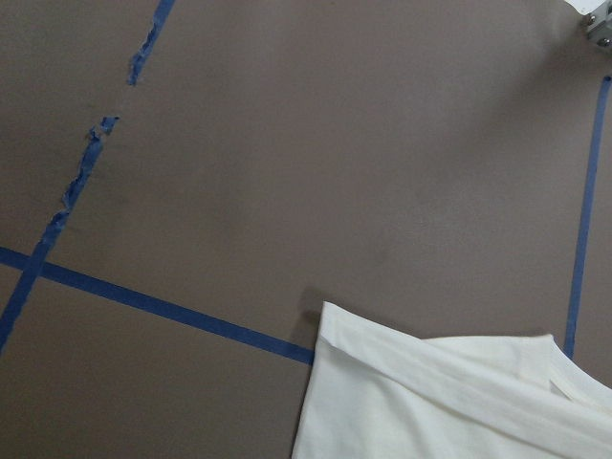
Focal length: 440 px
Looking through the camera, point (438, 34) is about 15.6 in away.
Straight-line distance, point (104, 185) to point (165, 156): 1.8 in.
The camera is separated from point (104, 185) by 12.0 in.
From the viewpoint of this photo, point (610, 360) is 14.4 in away.
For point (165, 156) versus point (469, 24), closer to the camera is point (165, 156).
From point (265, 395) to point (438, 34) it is 13.2 in.
